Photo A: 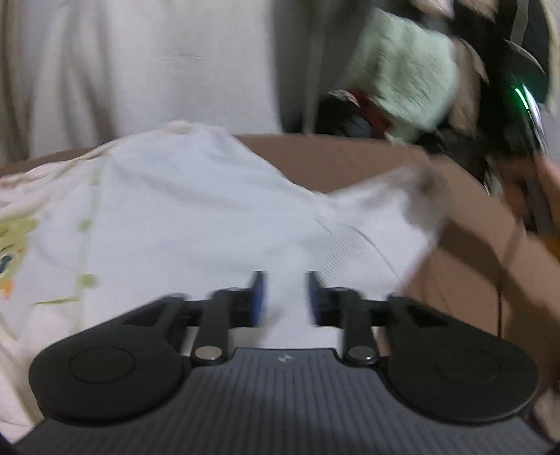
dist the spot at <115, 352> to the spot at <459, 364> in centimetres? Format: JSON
{"estimate_cm": 8.8}

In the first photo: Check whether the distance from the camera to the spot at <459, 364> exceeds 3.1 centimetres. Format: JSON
{"estimate": true}

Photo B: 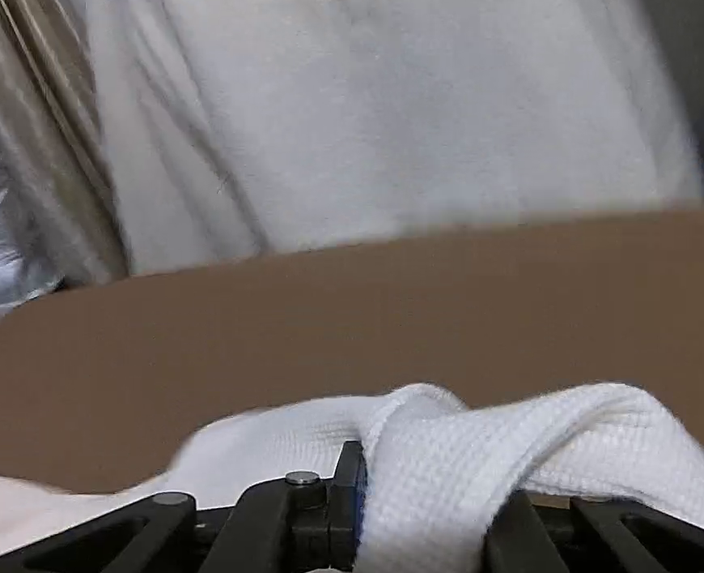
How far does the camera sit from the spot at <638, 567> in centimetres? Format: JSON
{"estimate_cm": 6.2}

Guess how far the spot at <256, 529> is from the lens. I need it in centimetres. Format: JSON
{"estimate_cm": 8.0}

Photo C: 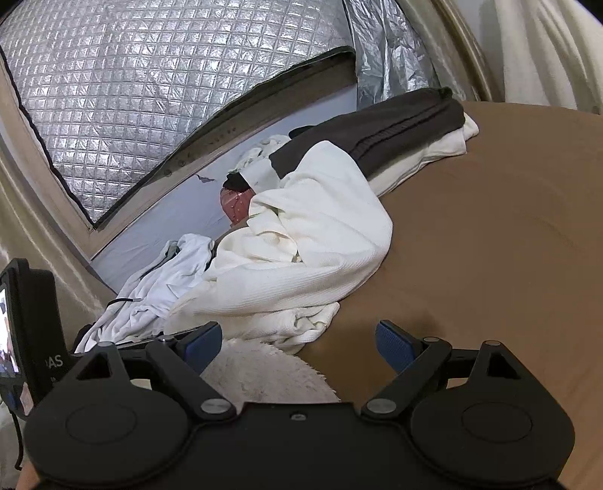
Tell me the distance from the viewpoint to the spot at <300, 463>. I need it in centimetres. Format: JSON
{"estimate_cm": 4.2}

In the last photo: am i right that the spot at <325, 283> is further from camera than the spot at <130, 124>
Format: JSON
{"estimate": false}

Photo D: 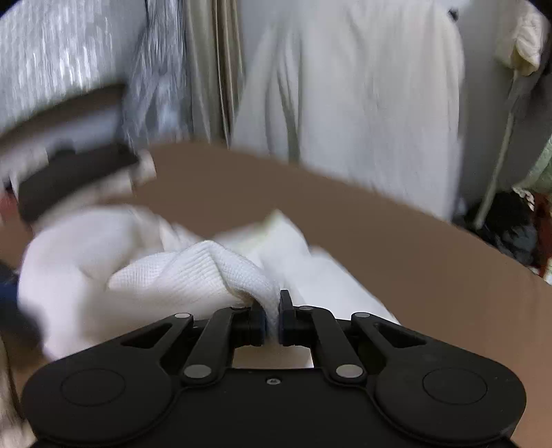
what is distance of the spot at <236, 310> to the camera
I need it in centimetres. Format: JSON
{"estimate_cm": 10.3}

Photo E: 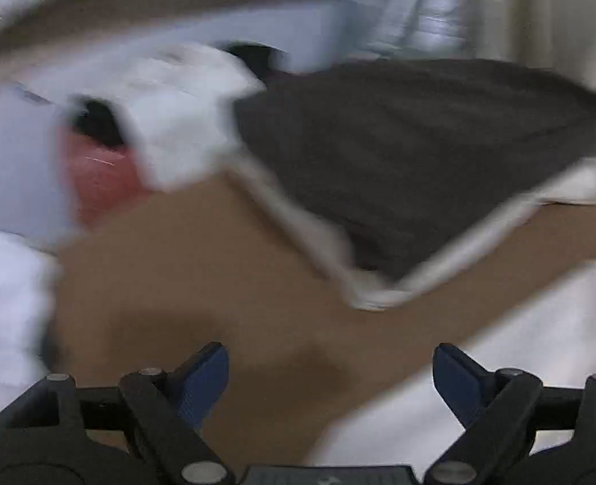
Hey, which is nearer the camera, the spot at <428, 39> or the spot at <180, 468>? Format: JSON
{"estimate": "spot at <180, 468>"}

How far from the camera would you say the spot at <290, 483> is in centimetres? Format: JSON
{"estimate_cm": 5.8}

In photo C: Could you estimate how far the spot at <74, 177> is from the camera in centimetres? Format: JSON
{"estimate_cm": 75.9}

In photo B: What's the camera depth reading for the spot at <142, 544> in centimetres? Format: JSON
{"estimate_cm": 7.3}

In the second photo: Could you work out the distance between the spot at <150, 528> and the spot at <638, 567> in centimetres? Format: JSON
{"estimate_cm": 6.6}

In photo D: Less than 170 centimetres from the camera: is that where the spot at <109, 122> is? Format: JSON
{"estimate": true}

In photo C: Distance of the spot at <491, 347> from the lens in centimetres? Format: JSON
{"estimate_cm": 7.8}

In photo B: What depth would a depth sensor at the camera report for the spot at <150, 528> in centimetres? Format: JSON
{"estimate_cm": 7.8}

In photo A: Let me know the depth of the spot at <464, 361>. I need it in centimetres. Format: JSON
{"estimate_cm": 4.8}

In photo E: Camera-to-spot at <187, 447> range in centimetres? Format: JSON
{"estimate_cm": 6.9}

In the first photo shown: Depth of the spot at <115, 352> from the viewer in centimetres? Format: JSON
{"estimate_cm": 5.3}

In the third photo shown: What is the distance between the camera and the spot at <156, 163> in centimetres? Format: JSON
{"estimate_cm": 85.6}

